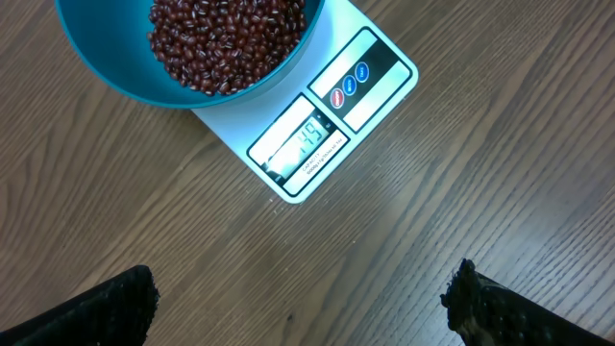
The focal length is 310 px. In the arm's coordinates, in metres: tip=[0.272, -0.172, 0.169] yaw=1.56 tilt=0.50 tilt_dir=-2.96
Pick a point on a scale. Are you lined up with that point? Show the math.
Scale: pixel (293, 129)
Going straight down, the gripper lands at: (329, 220)
Gap right in the image ≈ -0.029 m
Gap up in the image ≈ 0.076 m
Image right, in the arm's axes = (cos(yaw), sin(yaw)) = (cos(1.56), sin(1.56)) = (0.011, 1.000)
Image up, in the arm's axes = (-sin(yaw), cos(yaw)) = (-1.000, 0.011)
Move = gap right * image right + gap up * image up = -0.029 * (0.011, 1.000) + 0.076 * (-1.000, 0.011) = (-0.076, -0.028) m
Target = tip + move = (0.272, -0.172) + (-0.076, -0.028) = (0.196, -0.200) m
Length of the move = sqrt((-0.076)^2 + (-0.028)^2) = 0.081 m
Lined up (within 0.02 m)? 0.081 >= 0.02, so no
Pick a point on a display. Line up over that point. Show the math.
Display: pixel (312, 134)
Going straight down, the gripper lands at: (329, 220)
Gap right in the image ≈ -0.014 m
Gap up in the image ≈ 0.072 m
Image right, in the arm's axes = (cos(yaw), sin(yaw)) = (cos(1.56), sin(1.56)) = (0.011, 1.000)
Image up, in the arm's axes = (-sin(yaw), cos(yaw)) = (-1.000, 0.011)
Move = gap right * image right + gap up * image up = -0.014 * (0.011, 1.000) + 0.072 * (-1.000, 0.011) = (-0.072, -0.013) m
Target = tip + move = (0.272, -0.172) + (-0.072, -0.013) = (0.200, -0.185) m
Length of the move = sqrt((-0.072)^2 + (-0.013)^2) = 0.073 m
Lined up already (within 0.02 m)? 0.073 >= 0.02, so no
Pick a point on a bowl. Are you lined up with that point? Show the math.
Bowl: pixel (108, 25)
Going straight down, the gripper lands at: (329, 220)
Gap right in the image ≈ -0.152 m
Gap up in the image ≈ 0.141 m
Image right, in the arm's axes = (cos(yaw), sin(yaw)) = (cos(1.56), sin(1.56)) = (0.011, 1.000)
Image up, in the arm's axes = (-sin(yaw), cos(yaw)) = (-1.000, 0.011)
Move = gap right * image right + gap up * image up = -0.152 * (0.011, 1.000) + 0.141 * (-1.000, 0.011) = (-0.143, -0.150) m
Target = tip + move = (0.272, -0.172) + (-0.143, -0.150) = (0.129, -0.322) m
Length of the move = sqrt((-0.143)^2 + (-0.150)^2) = 0.207 m
Lined up (within 0.02 m)? 0.207 >= 0.02, so no
